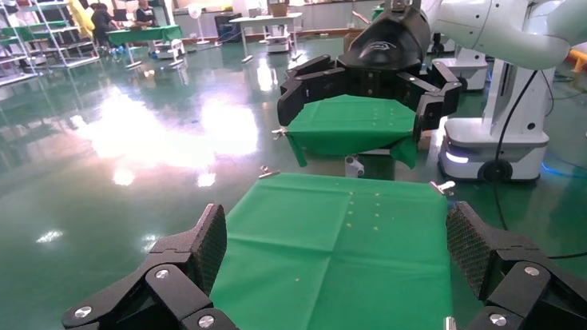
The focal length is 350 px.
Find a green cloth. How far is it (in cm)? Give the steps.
Position in the image: (165, 33)
Opposite edges: (109, 38), (181, 32)
Size in the image = sqrt((181 - 109)^2 + (38 - 32)^2) = 72 px
True size ≈ 104.1 cm
Distance from the camera = focal length * true size / size in the image = 350 * 104.1 / 72 = 506.0 cm
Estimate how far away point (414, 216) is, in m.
0.940
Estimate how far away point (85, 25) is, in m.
5.228
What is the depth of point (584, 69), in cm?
322.8
